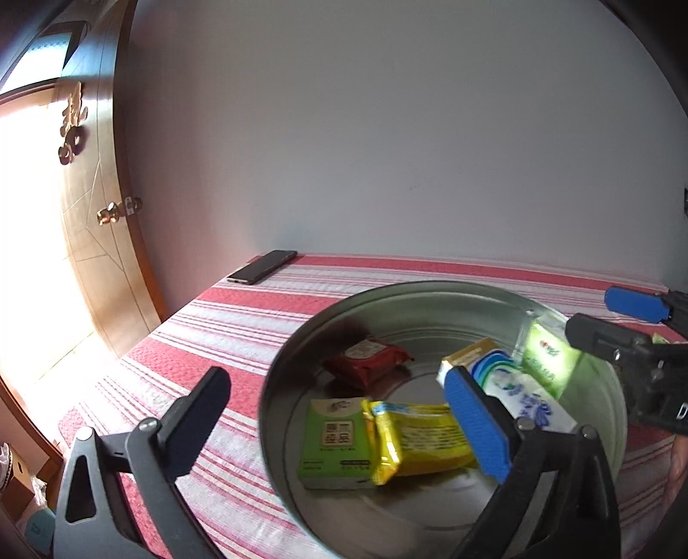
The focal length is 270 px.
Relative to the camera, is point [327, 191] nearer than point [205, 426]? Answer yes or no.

no

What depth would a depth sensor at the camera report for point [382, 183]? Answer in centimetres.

46.5 centimetres

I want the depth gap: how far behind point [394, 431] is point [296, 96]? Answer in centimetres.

28.8 centimetres

